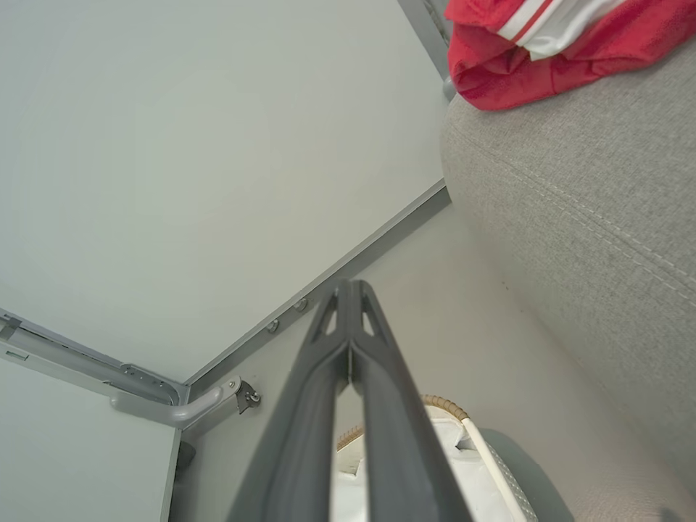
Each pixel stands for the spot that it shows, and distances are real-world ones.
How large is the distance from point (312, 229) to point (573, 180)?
24.28 inches

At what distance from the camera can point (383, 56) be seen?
64.9 cm

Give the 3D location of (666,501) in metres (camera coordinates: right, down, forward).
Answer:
(0.294, 0.220, 0.311)

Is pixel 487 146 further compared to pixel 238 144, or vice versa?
pixel 238 144

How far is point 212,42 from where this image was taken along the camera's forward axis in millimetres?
591

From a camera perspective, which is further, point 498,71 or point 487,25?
point 498,71

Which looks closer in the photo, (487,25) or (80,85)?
(487,25)

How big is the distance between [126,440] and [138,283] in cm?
35.0

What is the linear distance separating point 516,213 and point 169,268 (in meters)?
0.738

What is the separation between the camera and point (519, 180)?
0.275 m

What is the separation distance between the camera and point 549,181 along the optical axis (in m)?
0.248

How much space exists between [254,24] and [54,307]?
73.6 cm

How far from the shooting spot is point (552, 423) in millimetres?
419

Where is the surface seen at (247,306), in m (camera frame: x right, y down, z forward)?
(-0.250, 0.113, 0.896)

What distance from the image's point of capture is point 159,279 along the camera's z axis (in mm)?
809

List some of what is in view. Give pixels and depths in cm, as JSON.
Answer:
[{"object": "seat", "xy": [641, 211], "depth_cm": 19.2}]

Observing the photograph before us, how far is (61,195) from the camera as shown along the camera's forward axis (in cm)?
66.3

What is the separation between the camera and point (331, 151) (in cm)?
72.1
